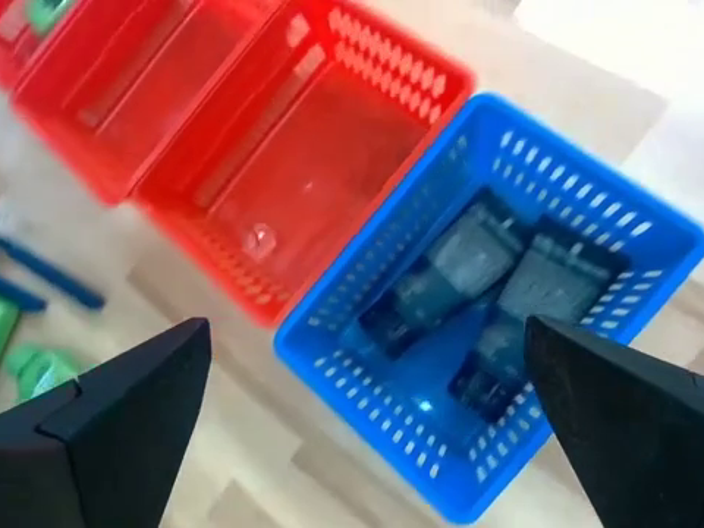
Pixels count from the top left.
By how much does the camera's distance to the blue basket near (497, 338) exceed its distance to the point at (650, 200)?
Close to 36 mm.
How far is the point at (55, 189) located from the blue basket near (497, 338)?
approx 307 mm
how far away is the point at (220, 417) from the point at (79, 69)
Approximately 232 mm.
